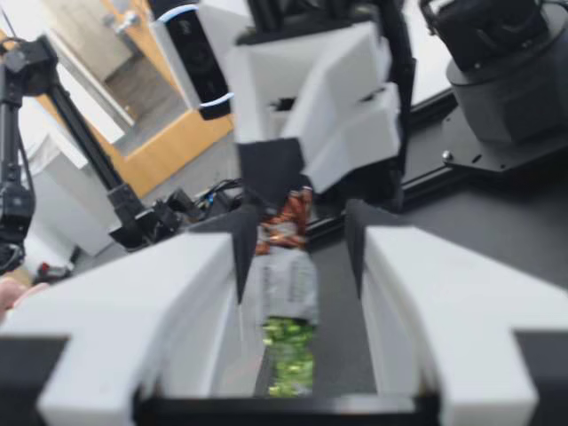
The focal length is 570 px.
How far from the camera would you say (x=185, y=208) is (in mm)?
922

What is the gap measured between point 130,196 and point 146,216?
53 mm

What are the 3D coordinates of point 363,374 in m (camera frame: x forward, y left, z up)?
(0.507, -0.074, -0.138)

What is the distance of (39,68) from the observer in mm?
814

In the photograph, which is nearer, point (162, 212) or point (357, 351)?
point (357, 351)

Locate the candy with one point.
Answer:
(286, 282)

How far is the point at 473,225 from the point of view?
22.55 inches

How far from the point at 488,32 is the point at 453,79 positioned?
6.1cm

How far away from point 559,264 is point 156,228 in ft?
1.90

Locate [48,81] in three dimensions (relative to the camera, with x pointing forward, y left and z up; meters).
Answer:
(0.837, 0.345, 0.208)

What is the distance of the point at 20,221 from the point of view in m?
0.82

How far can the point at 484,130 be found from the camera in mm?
633

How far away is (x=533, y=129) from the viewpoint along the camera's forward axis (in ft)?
1.94

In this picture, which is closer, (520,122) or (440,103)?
(520,122)

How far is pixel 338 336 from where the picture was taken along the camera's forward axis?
0.57 m

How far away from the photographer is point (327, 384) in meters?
0.53

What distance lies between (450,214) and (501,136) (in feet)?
0.34
